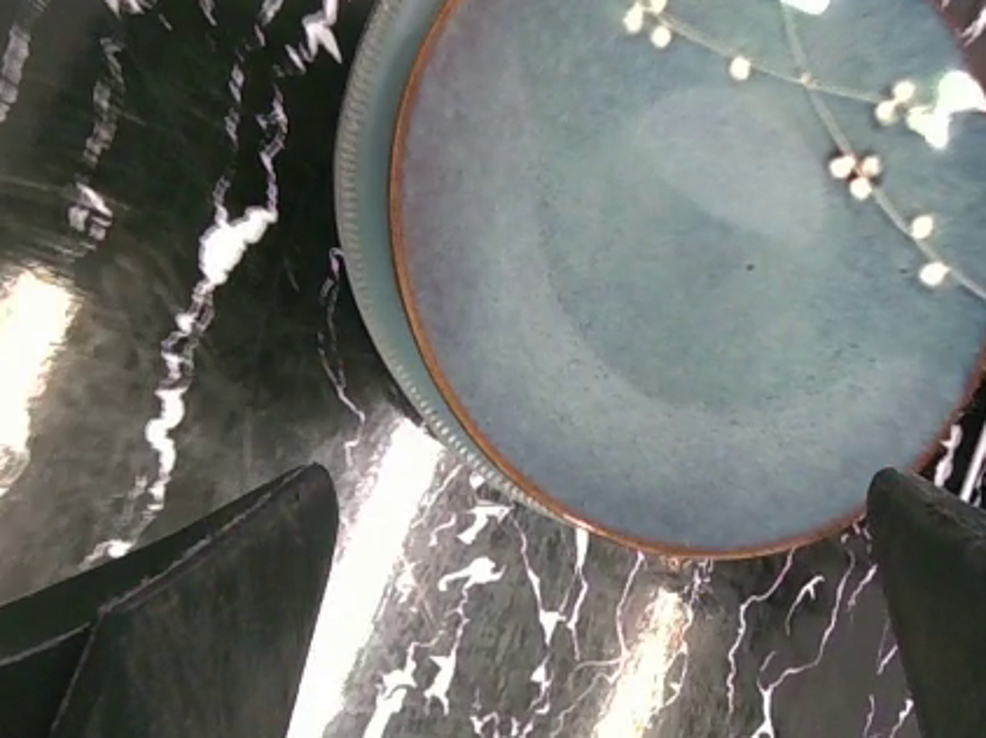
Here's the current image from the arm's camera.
Horizontally, the ribbed pale green plate located at column 367, row 206 is offset from the gripper to the left.
Projected onto the approach axis, the distance from the fingertips to the blue-grey plate located at column 688, row 206 comes to 151 mm.
Along where the gripper points, the separation between its tips and the ribbed pale green plate located at column 367, row 206 is 117 mm.
